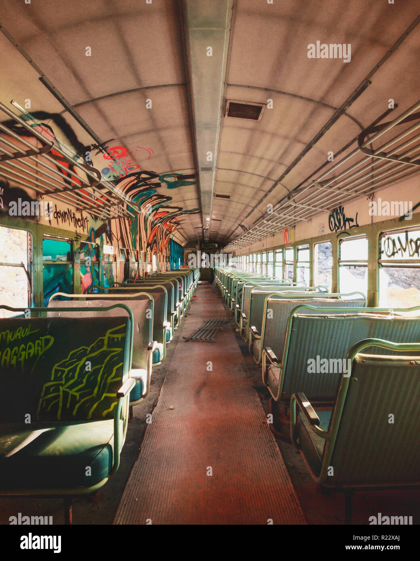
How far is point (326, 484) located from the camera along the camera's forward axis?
1611 millimetres

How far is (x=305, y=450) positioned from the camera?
192 centimetres

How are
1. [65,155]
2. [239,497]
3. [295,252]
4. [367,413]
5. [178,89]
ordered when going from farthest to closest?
[295,252] > [178,89] > [65,155] > [239,497] > [367,413]

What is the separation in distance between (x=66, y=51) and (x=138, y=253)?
24.1 feet

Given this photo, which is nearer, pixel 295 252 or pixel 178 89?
pixel 178 89

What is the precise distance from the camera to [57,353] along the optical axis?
7.29ft

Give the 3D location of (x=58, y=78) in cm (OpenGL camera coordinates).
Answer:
(-156, 207, -287)

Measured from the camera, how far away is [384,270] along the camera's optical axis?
4.81 m

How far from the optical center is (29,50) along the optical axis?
8.21 feet

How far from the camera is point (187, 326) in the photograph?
318 inches

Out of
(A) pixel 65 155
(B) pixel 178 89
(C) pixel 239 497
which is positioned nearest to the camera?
(C) pixel 239 497

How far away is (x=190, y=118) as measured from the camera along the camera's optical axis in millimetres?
4207

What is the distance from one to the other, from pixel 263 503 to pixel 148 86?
4298 mm

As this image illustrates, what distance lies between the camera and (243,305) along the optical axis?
570cm

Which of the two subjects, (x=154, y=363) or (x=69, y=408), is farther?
(x=154, y=363)

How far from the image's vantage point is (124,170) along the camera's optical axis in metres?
5.73

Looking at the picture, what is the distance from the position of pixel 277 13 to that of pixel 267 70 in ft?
2.30

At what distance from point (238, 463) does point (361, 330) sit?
1.62 metres

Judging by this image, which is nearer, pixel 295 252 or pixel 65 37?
pixel 65 37

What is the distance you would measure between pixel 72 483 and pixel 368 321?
249 centimetres

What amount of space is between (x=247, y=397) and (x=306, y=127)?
3885 mm

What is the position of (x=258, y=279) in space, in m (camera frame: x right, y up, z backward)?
(1.36, 0.02, -7.84)

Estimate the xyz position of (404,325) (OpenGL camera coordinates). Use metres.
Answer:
(1.67, -0.39, -2.41)
